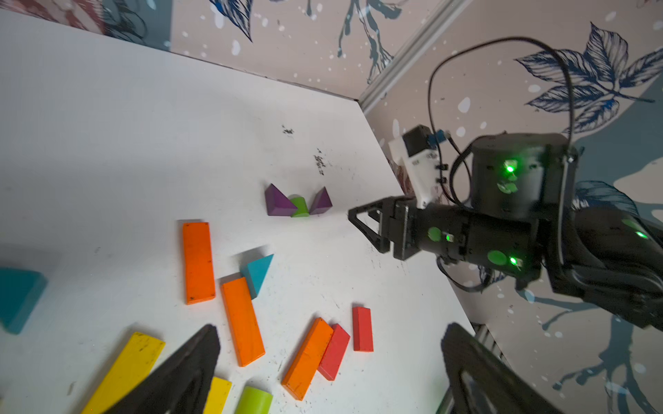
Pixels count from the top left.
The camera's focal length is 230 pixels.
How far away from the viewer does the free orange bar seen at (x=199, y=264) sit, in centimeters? 27 cm.
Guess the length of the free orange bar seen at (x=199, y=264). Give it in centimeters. 9 cm.
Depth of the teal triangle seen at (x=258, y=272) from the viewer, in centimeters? 30 cm.
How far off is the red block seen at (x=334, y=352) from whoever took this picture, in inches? 13 in.
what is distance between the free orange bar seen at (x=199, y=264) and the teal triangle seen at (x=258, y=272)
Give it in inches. 3 in.
